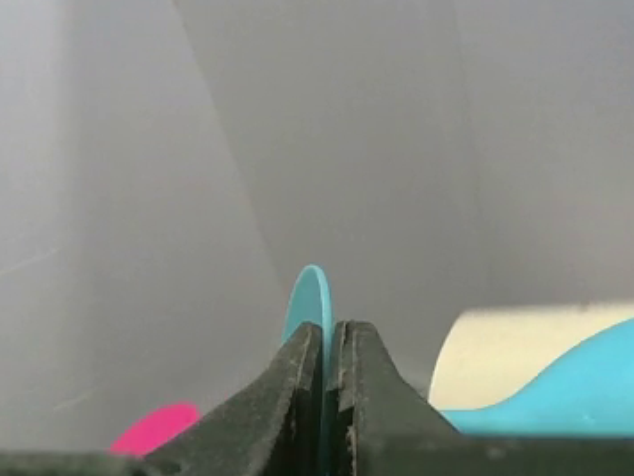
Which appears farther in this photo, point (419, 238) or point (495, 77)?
point (419, 238)

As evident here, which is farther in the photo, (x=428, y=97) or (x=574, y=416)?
(x=428, y=97)

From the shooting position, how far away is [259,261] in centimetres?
107.8

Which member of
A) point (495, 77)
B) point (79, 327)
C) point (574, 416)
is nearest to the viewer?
point (574, 416)

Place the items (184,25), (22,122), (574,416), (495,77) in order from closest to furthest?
(574,416)
(495,77)
(22,122)
(184,25)

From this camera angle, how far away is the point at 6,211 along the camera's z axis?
0.836 m

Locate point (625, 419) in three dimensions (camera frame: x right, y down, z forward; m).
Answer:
(0.073, 0.043, 0.159)

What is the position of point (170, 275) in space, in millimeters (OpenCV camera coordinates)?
(-200, 52, 980)

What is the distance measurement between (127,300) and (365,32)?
46.7 centimetres

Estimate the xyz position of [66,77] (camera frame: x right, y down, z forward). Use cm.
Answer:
(-29.8, -19.2, 86.4)

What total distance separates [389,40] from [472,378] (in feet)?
1.245

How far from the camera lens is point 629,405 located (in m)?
0.160

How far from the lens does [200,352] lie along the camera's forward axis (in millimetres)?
1023

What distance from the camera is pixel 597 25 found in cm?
57.2

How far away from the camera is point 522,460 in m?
0.033

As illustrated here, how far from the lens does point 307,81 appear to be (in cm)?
85.3

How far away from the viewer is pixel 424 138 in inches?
30.02

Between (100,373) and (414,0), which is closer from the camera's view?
(414,0)

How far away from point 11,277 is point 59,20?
1.009 ft

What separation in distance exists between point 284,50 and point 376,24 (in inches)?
6.13

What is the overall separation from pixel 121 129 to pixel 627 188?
615 mm

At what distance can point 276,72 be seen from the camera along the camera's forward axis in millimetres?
883

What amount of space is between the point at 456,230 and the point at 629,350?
24.63 inches
